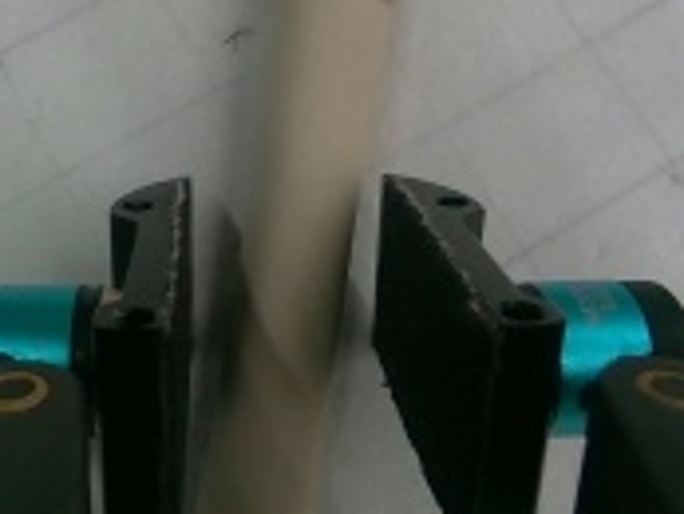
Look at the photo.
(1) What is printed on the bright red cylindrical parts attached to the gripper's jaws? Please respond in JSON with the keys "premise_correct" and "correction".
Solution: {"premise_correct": false, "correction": "The cylindrical parts attached to the gripper's jaws are teal, not bright red, and any marking on them is not legible."}
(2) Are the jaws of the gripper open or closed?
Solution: The jaws of the gripper are open.
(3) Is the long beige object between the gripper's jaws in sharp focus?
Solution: No, the long beige object appears blurred.
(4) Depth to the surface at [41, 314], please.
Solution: 7.2 centimeters
